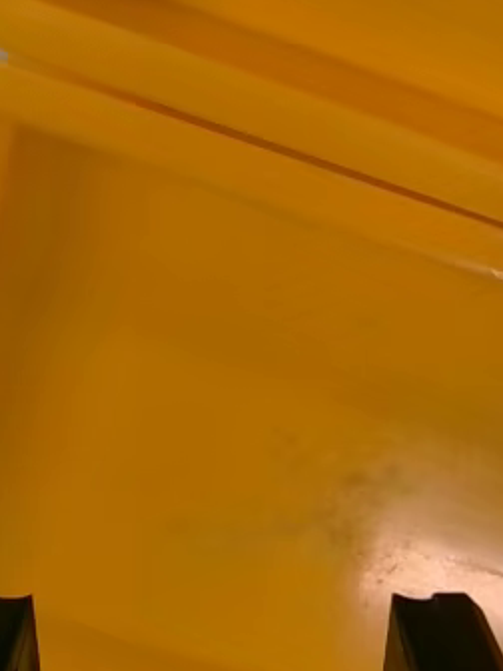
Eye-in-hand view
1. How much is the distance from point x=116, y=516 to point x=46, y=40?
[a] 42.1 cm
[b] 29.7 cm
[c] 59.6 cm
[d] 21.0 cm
d
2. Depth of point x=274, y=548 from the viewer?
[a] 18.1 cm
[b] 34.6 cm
b
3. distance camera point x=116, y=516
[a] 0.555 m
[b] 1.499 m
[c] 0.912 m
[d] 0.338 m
d
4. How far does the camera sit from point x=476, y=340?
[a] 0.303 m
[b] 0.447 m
a
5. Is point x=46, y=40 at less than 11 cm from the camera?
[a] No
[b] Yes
a
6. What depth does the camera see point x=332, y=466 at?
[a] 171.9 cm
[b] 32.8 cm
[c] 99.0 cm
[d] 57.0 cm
b
